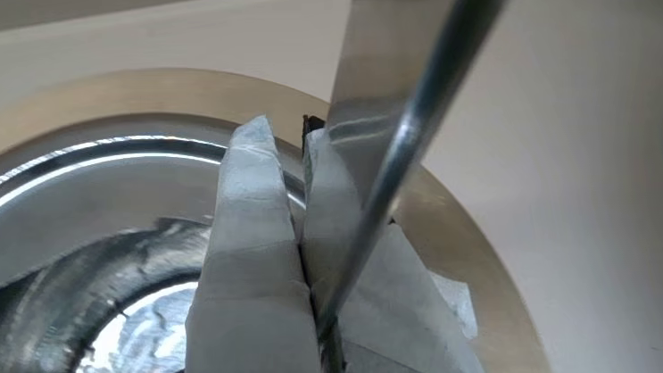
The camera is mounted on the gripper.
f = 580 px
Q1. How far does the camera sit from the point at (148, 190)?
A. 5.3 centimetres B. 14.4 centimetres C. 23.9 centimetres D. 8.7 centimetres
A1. C. 23.9 centimetres

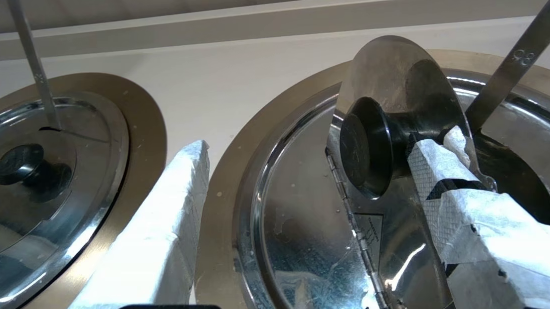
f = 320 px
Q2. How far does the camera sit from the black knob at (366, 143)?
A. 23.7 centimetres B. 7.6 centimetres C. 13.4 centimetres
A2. C. 13.4 centimetres

